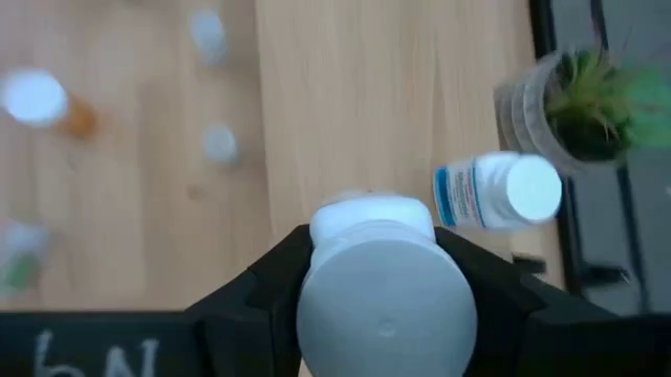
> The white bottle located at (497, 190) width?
The physical width of the white bottle located at (497, 190) comes out to 1.9 inches.
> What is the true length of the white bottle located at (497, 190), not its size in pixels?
Measured end to end, the white bottle located at (497, 190) is approximately 3.1 inches.
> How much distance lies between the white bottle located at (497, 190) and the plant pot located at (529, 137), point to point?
A straight line from the white bottle located at (497, 190) to the plant pot located at (529, 137) would be 7.5 inches long.
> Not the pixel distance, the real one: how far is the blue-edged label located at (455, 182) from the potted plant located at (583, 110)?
A straight line from the blue-edged label located at (455, 182) to the potted plant located at (583, 110) would be 7.5 inches long.
